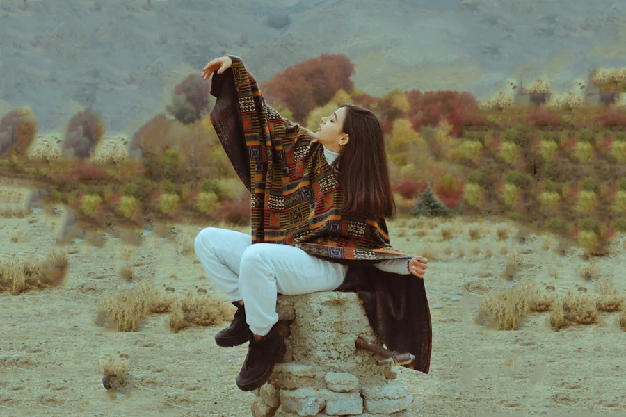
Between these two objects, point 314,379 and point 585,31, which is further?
point 585,31

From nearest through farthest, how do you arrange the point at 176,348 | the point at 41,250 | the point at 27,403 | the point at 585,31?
the point at 27,403 < the point at 176,348 < the point at 41,250 < the point at 585,31

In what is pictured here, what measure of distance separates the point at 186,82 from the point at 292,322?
64.4 ft

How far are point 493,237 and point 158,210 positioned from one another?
657 cm

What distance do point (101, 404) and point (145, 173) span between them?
1180 centimetres

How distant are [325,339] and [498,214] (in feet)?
36.8

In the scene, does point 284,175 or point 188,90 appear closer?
point 284,175

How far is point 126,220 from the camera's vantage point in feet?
40.5

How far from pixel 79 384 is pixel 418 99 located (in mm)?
17847

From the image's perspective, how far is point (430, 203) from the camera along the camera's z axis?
16.3 metres

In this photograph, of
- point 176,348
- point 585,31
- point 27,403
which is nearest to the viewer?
point 27,403

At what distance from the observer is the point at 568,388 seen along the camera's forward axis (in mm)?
6238

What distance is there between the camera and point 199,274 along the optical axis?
1045cm

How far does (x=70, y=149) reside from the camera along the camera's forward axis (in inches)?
746

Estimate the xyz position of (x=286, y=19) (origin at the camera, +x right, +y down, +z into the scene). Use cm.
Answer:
(-135, -974, 3881)

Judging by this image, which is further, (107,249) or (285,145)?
(107,249)

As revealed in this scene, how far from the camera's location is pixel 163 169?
1750 centimetres

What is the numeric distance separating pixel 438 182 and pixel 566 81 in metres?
13.3

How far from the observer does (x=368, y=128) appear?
4512mm

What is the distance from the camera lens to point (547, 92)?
2212cm

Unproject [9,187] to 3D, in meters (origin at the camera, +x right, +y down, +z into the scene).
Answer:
(-6.46, -0.44, 16.02)

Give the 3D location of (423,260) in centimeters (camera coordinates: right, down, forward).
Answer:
(62, 30, 424)

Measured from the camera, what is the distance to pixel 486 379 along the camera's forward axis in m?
6.54
